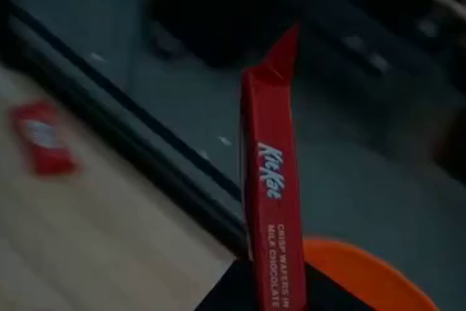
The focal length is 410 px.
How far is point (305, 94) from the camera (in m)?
2.527
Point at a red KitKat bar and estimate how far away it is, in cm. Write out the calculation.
Position in the image: (272, 174)
Endpoints: (247, 224), (300, 222)
Span in pixels = √((300 - 247)² + (224 - 222)²) = 53 px
Real span ≈ 1.1 cm
Depth = focal length × real span / span in pixels = 410 × 1.1 / 53 = 8.5 cm
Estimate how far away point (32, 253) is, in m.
0.286
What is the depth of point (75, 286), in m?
0.283
